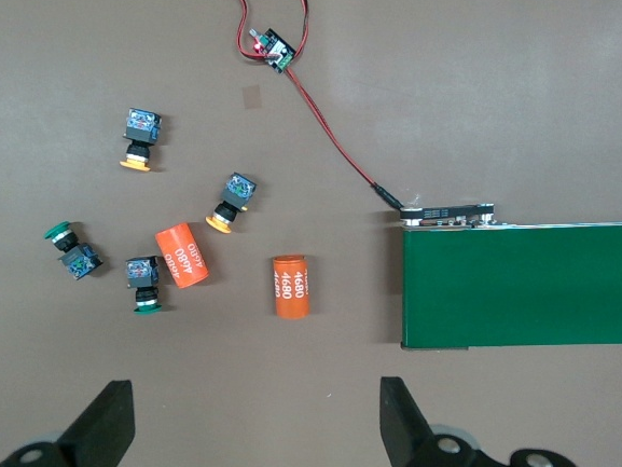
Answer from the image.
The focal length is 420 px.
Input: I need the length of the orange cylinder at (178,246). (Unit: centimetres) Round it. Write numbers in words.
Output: eight centimetres
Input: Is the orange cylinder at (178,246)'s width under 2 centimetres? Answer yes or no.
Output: no
